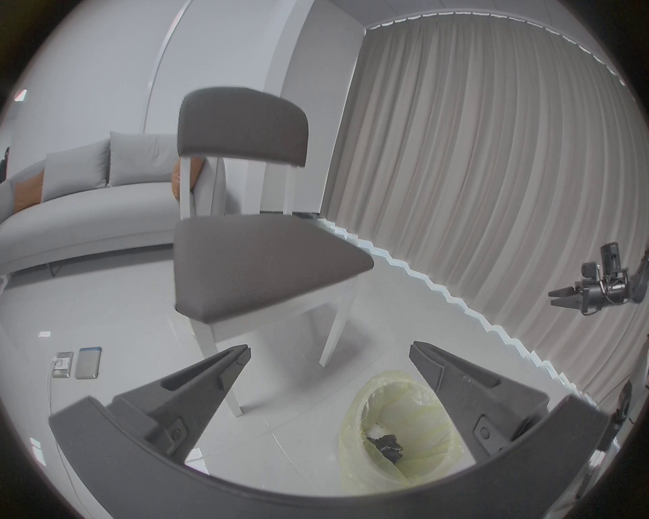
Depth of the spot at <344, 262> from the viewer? 33.6 cm
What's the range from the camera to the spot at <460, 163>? 103.9 cm
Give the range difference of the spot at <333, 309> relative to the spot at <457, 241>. -28.1 cm
